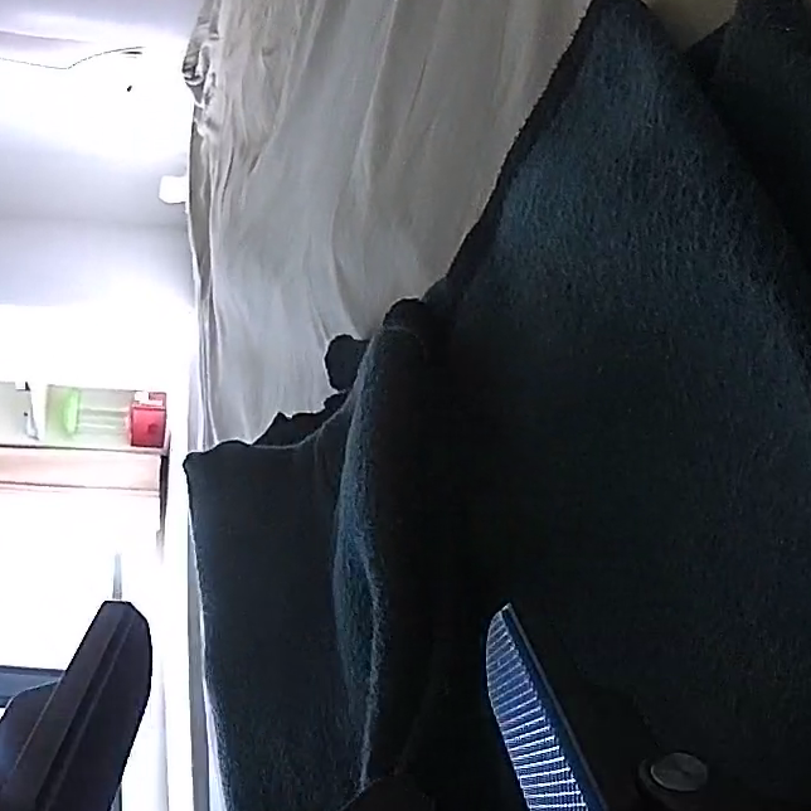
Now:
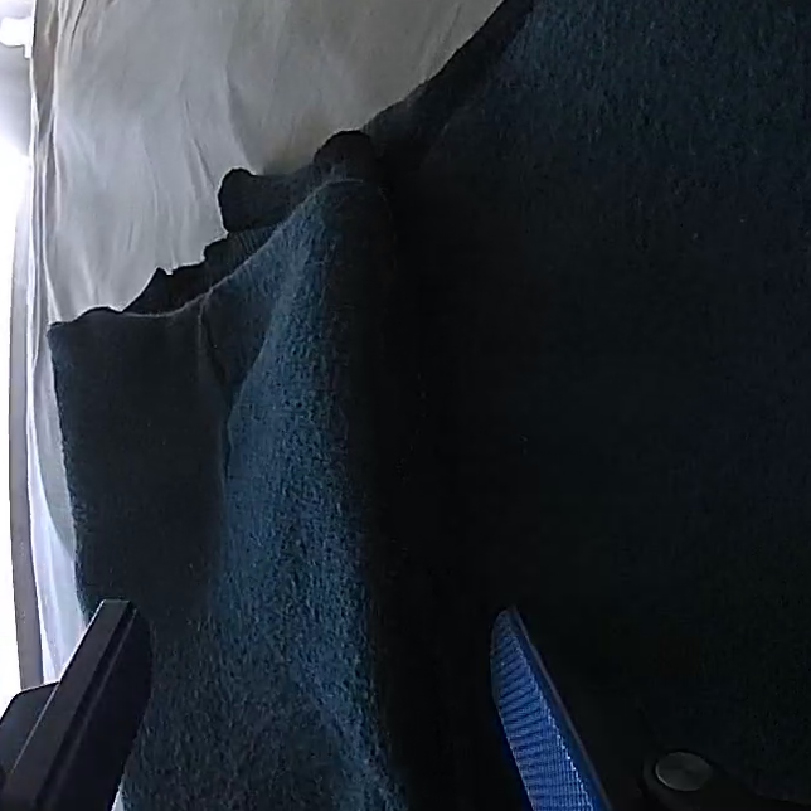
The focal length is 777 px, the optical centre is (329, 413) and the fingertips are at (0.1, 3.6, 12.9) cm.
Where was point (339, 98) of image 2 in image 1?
[409, 275]
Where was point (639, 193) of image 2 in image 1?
[569, 343]
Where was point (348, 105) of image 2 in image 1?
[415, 280]
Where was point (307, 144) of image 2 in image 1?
[385, 311]
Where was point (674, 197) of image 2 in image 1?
[589, 342]
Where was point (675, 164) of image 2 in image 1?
[588, 317]
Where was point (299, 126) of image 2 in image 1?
[384, 298]
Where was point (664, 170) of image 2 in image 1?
[582, 323]
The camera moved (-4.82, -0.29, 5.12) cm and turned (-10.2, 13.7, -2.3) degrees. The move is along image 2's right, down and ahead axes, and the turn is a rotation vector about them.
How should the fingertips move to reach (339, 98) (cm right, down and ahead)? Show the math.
Same point in image 1: (409, 275)
Lens distortion: large, but it mostly cancels out here
Without the rotation = (409, 275) rotated by (10.2, -13.7, 2.3) degrees = (230, 124)
Disparity in x = 230 - 339 = -109 px
Pixels from centre = 230 - 329 = -99 px
Depth = (focal length · move right - pixels from centre · move ahead) / disparity = (777 · (-4.82) - (-99) · 5.12) / (-109) = (-3745.14 - (-506.88)) / (-109) = -3238.26 / (-109) = 29.7 cm
Right of the camera ≈ 0.4 cm
Down from the camera ≈ -12.8 cm
From the fingertips = (right, down, depth) - fingertips = (0.4, -12.8, 29.7) - (0.1, 3.6, 12.9) = (0.3, -16.4, 16.8) cm
Between the fingers? no
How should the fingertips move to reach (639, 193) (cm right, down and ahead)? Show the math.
Same point in image 1: (569, 343)
Lens distortion: large, but it mostly cancels out here
Without the rotation = (569, 343) rotated by (10.2, -13.7, 2.3) degrees = (385, 212)
Disparity in x = 385 - 639 = -254 px
Pixels from centre = 385 - 329 = 56 px
Depth = (focal length · move right - pixels from centre · move ahead) / disparity = (777 · (-4.82) - 56 · 5.12) / (-254) = (-3745.14 - 286.72) / (-254) = -4031.86 / (-254) = 15.9 cm
Right of the camera ≈ 6.9 cm
Down from the camera ≈ -4.9 cm
From the fingertips = (right, down, depth) - fingertips = (6.9, -4.9, 15.9) - (0.1, 3.6, 12.9) = (6.8, -8.5, 3.0) cm
Between the fingers? no
